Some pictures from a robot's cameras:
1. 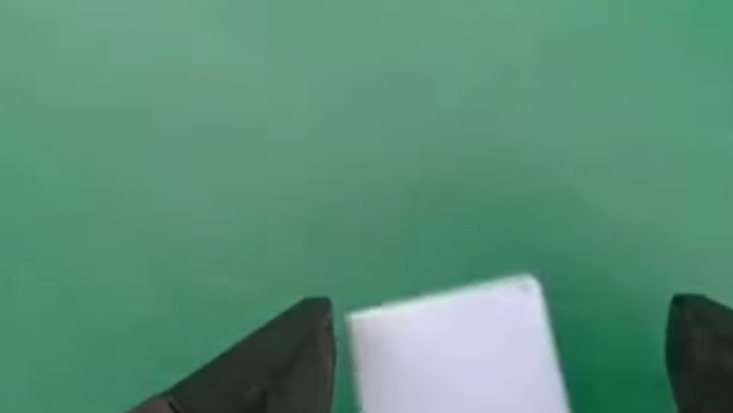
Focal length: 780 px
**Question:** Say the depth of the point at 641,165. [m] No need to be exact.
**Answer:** 0.12

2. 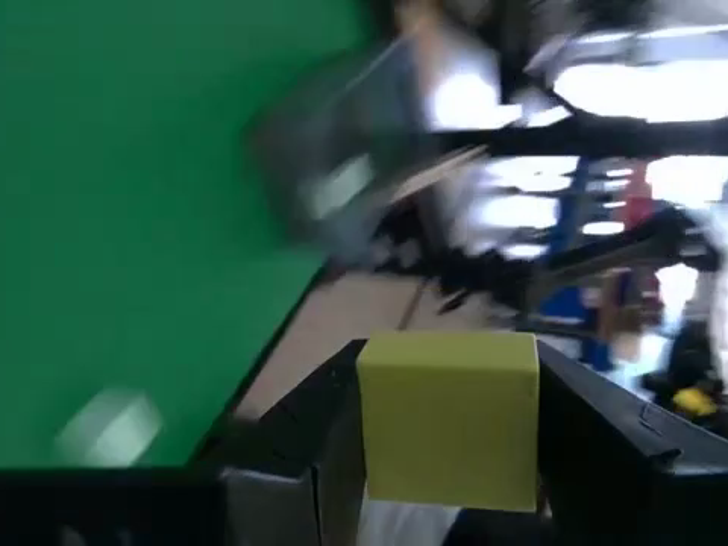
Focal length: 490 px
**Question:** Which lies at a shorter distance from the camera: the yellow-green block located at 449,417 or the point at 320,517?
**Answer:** point at 320,517

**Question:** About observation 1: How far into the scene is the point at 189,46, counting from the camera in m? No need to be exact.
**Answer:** 0.13

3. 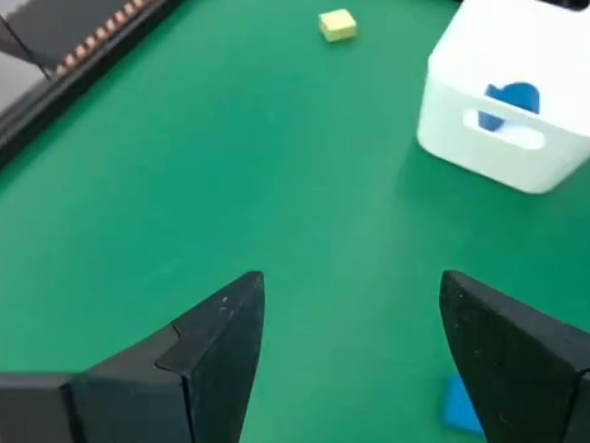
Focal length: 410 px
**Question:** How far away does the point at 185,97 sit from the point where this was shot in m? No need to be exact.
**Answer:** 0.40

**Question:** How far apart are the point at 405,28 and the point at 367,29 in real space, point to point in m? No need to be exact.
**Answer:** 0.04

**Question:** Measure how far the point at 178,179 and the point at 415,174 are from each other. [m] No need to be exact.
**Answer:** 0.20

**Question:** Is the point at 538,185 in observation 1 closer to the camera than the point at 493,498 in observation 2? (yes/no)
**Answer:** No.

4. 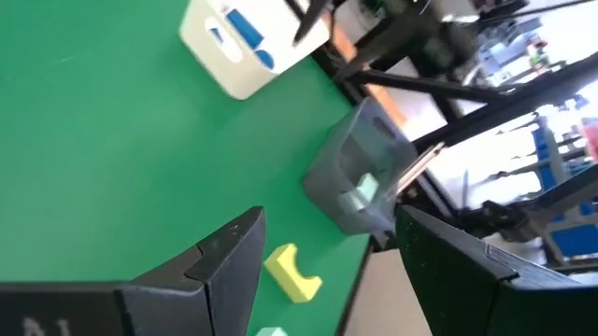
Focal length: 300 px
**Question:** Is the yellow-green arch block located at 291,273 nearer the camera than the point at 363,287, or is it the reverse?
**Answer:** yellow-green arch block located at 291,273

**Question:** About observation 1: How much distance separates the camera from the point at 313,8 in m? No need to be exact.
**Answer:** 0.13

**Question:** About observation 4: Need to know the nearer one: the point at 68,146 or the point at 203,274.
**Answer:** point at 203,274

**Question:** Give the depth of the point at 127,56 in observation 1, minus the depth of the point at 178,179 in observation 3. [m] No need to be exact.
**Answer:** -0.22

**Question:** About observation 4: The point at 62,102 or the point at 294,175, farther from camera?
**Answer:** point at 294,175

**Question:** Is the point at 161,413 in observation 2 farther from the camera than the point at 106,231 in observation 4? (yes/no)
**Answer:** Yes.

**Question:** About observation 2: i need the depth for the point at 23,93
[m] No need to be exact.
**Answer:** 0.25

